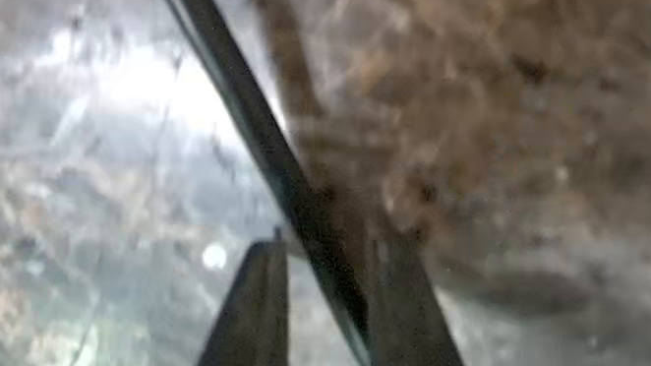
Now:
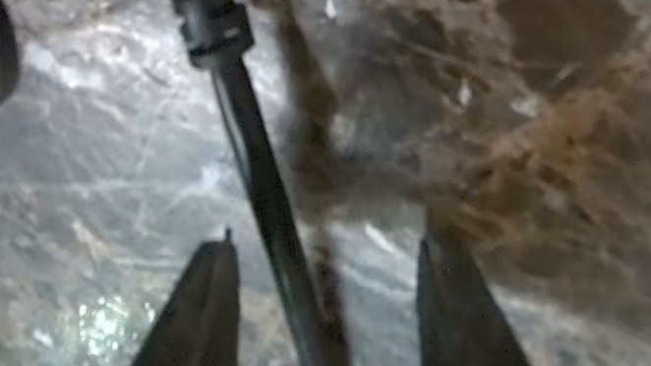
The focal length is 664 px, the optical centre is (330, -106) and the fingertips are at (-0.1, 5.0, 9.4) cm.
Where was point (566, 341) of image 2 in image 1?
[424, 173]
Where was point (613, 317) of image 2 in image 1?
[465, 138]
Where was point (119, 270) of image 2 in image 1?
out of view
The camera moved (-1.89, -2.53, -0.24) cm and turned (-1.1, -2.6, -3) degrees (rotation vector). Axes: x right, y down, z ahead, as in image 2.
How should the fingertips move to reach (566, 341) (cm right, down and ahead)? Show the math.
Match in image 1: (424, 173)
Lens distortion: small
With the camera's turn undone = (424, 173) rotated by (1.1, 2.6, 3) degrees = (440, 165)
Disparity in y = 165 - 341 = -176 px
Pixels from centre = 165 - (-106) = 271 px
Depth = (focal length * move down - pixels from centre * move ahead) / disparity = (664 * (-2.53) - 271 * (-0.24)) / (-176) = (-1679.92 - (-65.04)) / (-176) = -1614.88 / (-176) = 9.2 cm
Right of the camera: about 3.3 cm
Down from the camera: about 5.8 cm
From the fingertips = (right, down, depth) - fingertips = (3.3, 5.8, 9.2) - (-0.1, 5.0, 9.4) = (3.4, 0.8, -0.2) cm
If I closed now, would that point be between the fingertips? maybe
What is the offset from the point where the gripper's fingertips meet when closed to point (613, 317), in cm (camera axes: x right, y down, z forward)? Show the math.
Match in image 1: (465, 138)
Lens distortion: small
With the camera's turn undone = (465, 138) rotated by (1.1, 2.6, 3) degrees = (483, 133)
Disparity in y = 133 - 317 = -184 px
Pixels from centre = 133 - (-106) = 239 px
Depth = (focal length * move down - pixels from centre * move ahead) / disparity = (664 * (-2.53) - 239 * (-0.24)) / (-184) = (-1679.92 - (-57.36)) / (-184) = -1622.56 / (-184) = 8.8 cm
Right of the camera: about 3.8 cm
Down from the camera: about 5.3 cm
From the fingertips = (right, down, depth) - fingertips = (3.8, 5.3, 8.8) - (-0.1, 5.0, 9.4) = (3.9, 0.3, -0.6) cm
If I closed now, would that point be between the fingertips? maybe
